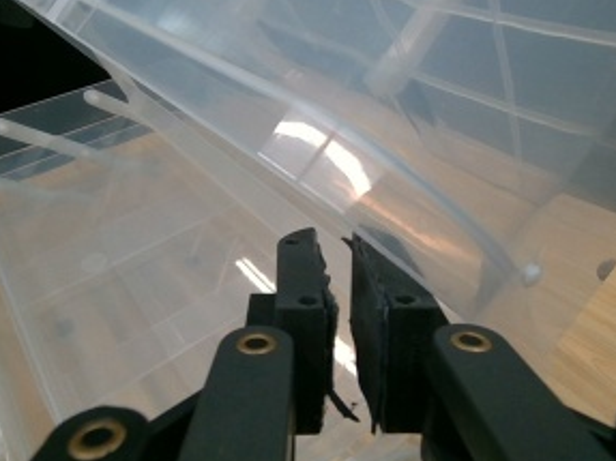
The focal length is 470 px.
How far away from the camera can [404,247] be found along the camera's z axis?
0.092 meters

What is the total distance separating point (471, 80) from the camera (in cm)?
11.0

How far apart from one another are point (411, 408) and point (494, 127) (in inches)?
2.67

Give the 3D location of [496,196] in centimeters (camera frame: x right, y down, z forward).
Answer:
(4.4, -0.8, 11.1)

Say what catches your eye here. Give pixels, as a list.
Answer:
- tilted lid (400,95)

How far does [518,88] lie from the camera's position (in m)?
0.111

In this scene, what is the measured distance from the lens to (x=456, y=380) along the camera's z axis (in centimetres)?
6.3

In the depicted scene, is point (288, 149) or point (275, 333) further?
point (288, 149)

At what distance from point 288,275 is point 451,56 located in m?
0.065

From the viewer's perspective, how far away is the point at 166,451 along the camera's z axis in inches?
2.42

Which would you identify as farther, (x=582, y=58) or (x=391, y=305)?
(x=582, y=58)

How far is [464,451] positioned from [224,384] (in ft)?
0.121

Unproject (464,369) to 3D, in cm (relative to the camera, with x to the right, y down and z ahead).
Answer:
(2.2, 1.9, 6.5)

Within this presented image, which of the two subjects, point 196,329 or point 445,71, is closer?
point 445,71

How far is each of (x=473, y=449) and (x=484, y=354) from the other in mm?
15

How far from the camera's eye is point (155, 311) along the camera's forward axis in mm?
342

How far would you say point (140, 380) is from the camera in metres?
0.300

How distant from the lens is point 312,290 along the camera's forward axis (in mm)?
84
